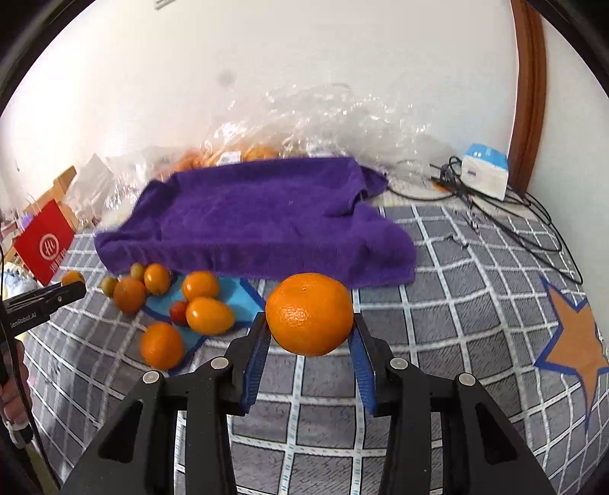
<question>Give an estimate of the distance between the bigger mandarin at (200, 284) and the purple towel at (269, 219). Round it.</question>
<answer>around 12 centimeters</answer>
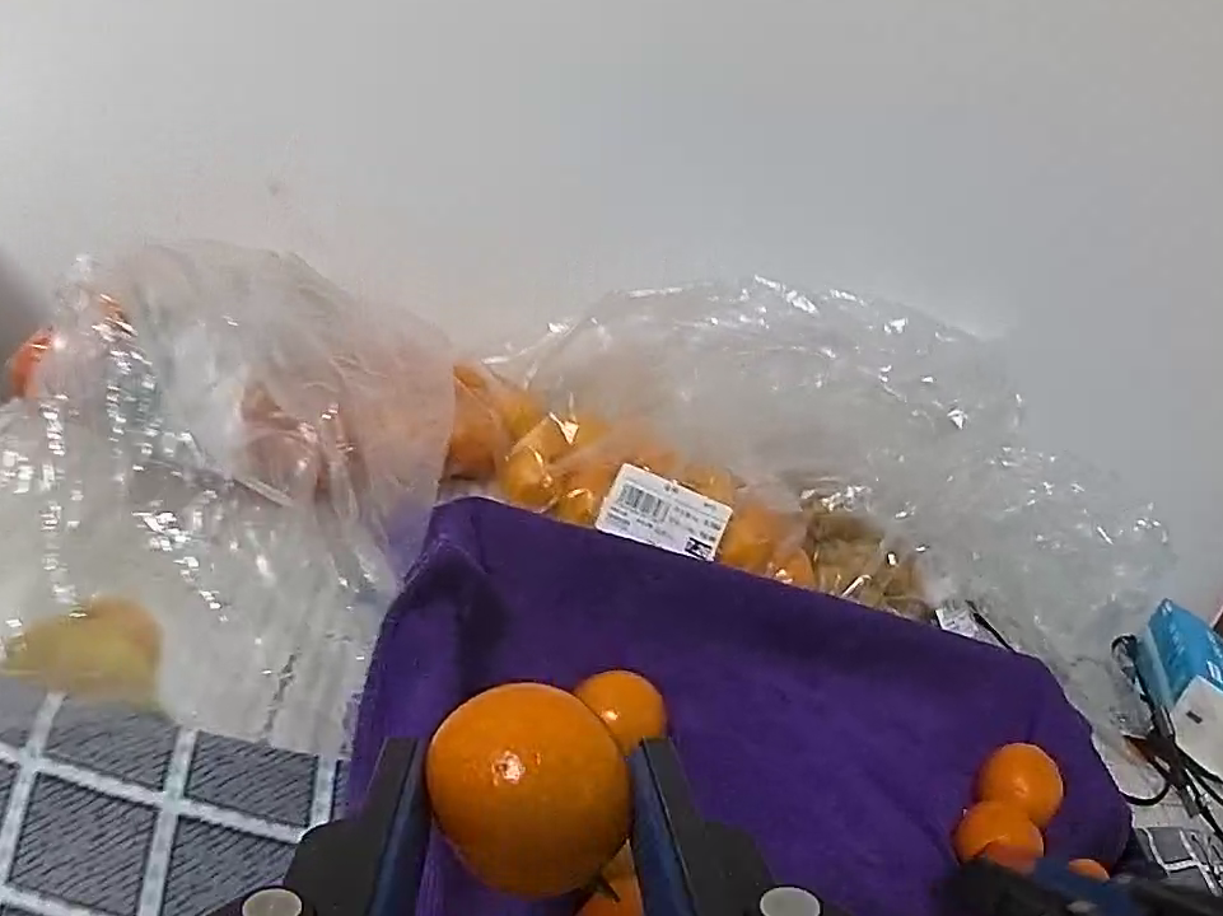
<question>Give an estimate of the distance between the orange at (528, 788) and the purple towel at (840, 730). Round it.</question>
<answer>around 25 centimeters</answer>
